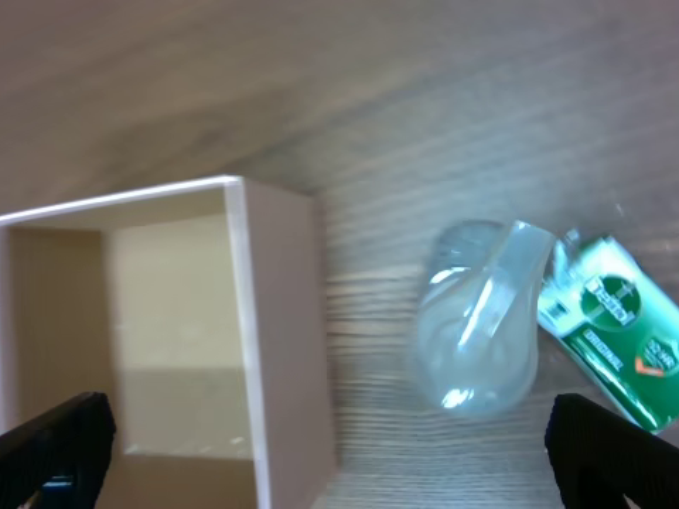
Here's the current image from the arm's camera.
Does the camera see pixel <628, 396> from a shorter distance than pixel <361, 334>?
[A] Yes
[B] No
A
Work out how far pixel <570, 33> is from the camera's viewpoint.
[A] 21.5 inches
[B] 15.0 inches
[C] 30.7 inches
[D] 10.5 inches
D
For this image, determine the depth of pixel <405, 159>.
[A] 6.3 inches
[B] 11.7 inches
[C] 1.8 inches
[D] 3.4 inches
B
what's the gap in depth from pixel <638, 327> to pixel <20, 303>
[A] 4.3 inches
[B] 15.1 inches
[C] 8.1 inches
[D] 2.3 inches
D
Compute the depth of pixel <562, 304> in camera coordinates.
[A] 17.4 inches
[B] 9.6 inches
B
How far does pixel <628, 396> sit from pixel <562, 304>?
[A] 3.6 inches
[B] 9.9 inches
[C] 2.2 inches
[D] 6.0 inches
C
